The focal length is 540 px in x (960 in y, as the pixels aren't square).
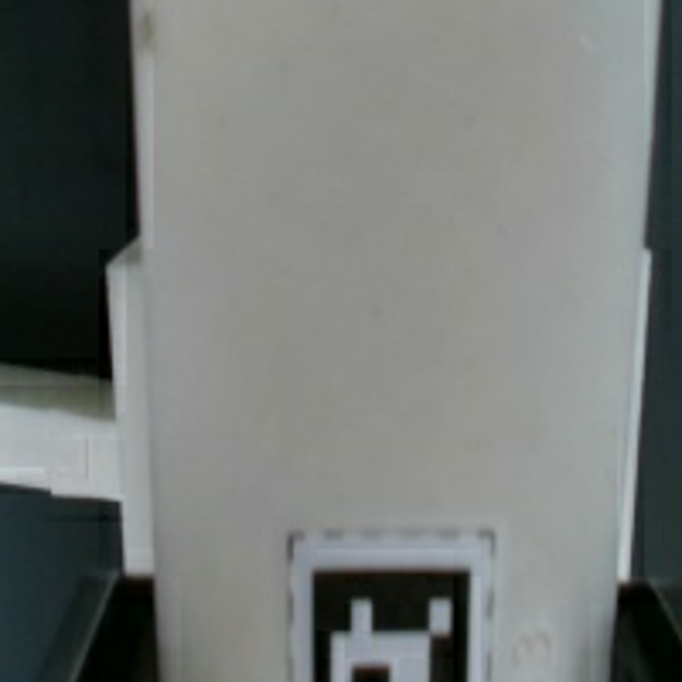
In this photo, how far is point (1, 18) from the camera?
0.237m

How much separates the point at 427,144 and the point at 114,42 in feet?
0.710

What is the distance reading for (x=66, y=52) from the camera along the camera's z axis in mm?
239

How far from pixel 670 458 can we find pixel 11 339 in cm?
32.3

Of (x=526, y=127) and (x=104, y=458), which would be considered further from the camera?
(x=104, y=458)

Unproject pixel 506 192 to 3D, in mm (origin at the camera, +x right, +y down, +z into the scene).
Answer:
(20, -10, 64)

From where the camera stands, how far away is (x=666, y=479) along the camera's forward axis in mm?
273

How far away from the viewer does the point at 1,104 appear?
0.242 metres

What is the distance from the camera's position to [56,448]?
24.3 centimetres

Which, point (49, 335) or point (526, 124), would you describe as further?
point (49, 335)

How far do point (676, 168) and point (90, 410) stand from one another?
10.96 inches

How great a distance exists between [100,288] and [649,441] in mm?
271

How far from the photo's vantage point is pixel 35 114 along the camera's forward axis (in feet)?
0.796

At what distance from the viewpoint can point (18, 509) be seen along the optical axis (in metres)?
0.264

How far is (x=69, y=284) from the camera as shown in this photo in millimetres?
253

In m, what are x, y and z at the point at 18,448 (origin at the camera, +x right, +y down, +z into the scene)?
(-0.143, 0.027, 0.242)

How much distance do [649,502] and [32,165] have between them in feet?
1.024

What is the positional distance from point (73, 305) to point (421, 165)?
23.3cm

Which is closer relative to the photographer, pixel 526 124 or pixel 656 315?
pixel 526 124

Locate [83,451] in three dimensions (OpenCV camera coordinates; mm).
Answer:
(-115, 28, 243)

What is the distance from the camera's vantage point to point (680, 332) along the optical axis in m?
0.263
